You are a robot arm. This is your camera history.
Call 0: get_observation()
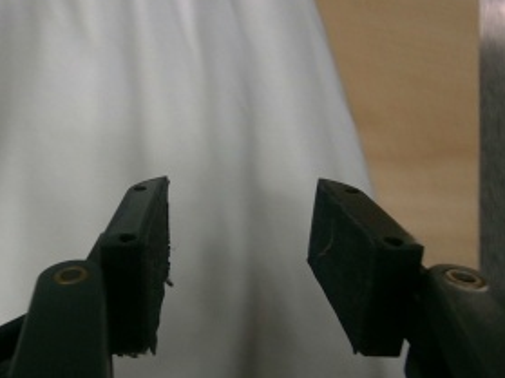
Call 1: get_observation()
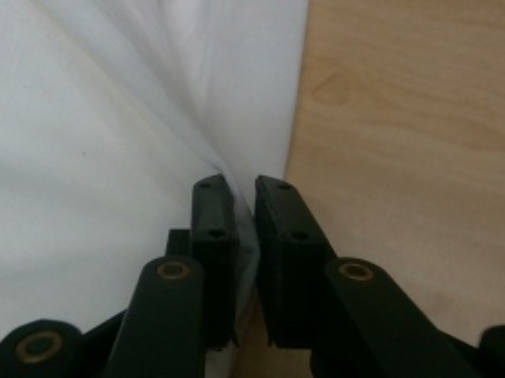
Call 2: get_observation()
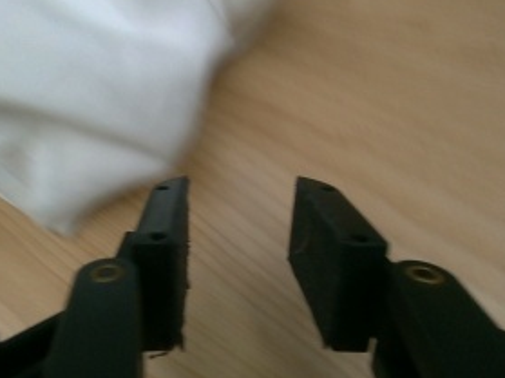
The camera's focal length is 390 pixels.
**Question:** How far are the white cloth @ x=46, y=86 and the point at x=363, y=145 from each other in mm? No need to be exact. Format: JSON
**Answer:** {"estimate_mm": 138}

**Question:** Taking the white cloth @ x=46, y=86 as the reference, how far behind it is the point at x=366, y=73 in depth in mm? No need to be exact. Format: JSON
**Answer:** {"estimate_mm": 51}

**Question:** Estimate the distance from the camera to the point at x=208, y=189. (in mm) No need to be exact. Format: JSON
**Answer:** {"estimate_mm": 166}

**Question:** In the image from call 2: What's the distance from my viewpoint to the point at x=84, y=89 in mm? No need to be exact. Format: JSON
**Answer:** {"estimate_mm": 154}

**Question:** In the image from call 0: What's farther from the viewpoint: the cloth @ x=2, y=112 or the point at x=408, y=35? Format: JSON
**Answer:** {"estimate": "point at x=408, y=35"}

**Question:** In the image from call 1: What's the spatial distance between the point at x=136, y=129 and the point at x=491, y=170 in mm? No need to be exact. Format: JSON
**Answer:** {"estimate_mm": 110}

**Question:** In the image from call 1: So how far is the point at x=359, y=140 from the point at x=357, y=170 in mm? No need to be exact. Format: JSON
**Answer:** {"estimate_mm": 11}

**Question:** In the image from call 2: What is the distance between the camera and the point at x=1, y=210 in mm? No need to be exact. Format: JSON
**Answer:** {"estimate_mm": 157}

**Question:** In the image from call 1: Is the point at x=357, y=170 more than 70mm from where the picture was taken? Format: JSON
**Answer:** {"estimate": true}

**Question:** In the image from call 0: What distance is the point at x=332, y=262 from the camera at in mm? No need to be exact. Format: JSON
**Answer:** {"estimate_mm": 93}

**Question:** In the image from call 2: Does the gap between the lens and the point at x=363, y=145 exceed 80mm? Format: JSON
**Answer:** {"estimate": true}

